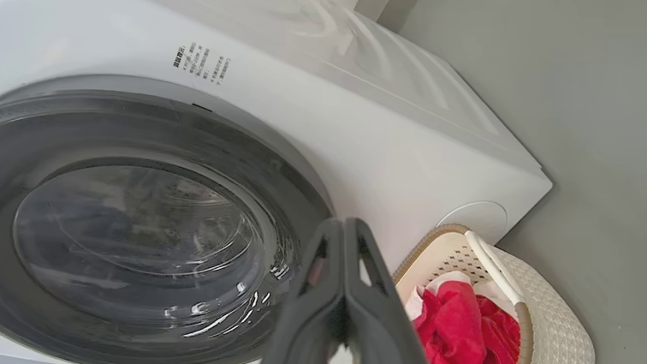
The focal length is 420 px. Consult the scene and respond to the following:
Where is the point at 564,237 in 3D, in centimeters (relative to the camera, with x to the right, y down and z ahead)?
(30.2, 6.9, 52.4)

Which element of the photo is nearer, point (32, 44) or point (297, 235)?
point (32, 44)

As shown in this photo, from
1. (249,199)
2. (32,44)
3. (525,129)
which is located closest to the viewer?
(32,44)

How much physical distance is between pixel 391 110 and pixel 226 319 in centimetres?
37.5

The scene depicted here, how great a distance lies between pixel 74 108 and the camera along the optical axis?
0.369 meters

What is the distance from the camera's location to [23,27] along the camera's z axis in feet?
1.184

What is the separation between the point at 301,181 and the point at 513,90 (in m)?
0.441

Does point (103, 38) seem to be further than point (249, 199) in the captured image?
No

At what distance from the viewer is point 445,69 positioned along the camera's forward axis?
799 mm

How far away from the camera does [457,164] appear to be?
0.496m

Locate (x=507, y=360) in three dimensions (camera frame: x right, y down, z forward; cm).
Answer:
(20.1, 19.5, 45.5)

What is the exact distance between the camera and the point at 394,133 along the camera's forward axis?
461 mm

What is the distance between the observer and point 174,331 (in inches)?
23.73

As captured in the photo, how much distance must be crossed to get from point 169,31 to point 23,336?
0.414 metres

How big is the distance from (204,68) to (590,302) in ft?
1.586

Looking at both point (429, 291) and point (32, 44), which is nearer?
point (32, 44)

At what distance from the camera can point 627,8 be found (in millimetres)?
533

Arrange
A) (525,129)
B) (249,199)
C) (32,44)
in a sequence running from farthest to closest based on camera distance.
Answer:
(525,129), (249,199), (32,44)

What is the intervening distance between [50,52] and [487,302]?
20.91 inches

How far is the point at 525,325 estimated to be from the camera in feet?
1.245

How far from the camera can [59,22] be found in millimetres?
361

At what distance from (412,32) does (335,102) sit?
0.777m

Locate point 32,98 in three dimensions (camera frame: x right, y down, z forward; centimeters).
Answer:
(-24.8, -7.1, 36.4)
